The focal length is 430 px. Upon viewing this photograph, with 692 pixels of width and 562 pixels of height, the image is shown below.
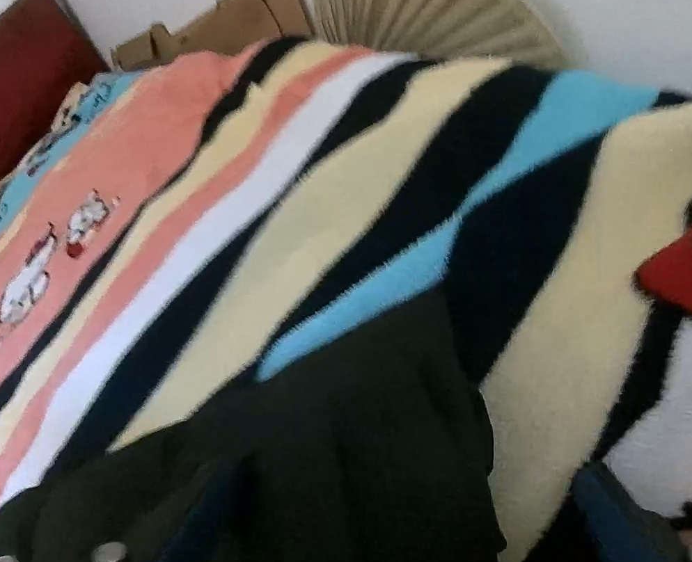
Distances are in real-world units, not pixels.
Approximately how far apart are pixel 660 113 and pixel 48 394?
0.398 meters

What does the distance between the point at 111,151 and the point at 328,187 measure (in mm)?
501

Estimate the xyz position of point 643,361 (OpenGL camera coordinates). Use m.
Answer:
(0.081, -0.020, -0.096)

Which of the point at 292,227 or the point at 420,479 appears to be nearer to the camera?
the point at 420,479

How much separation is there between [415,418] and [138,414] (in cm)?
15.9

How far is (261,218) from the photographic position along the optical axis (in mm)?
227

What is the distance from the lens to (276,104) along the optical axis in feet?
0.967

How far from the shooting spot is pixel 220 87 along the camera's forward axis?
1.373 feet

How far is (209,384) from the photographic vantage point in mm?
184

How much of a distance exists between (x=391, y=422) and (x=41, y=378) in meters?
0.317

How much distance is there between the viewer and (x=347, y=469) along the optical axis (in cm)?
10.9

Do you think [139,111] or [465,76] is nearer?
[465,76]

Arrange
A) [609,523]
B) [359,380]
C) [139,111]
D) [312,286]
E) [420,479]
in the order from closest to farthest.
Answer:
[609,523]
[420,479]
[359,380]
[312,286]
[139,111]

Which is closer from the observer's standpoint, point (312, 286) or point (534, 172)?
point (534, 172)

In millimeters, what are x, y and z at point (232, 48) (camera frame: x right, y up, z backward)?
(-166, 326, -522)

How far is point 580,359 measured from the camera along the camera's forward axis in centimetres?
10.8

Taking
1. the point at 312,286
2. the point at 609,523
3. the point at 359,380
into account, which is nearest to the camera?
the point at 609,523

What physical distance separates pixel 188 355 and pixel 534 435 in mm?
163

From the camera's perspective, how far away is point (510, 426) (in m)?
0.109

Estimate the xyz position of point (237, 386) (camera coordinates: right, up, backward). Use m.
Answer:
(-0.047, -0.043, -0.176)

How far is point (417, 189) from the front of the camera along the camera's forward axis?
0.582 ft

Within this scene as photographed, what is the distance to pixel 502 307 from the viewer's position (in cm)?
12.8

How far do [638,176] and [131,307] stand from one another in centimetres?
27.9
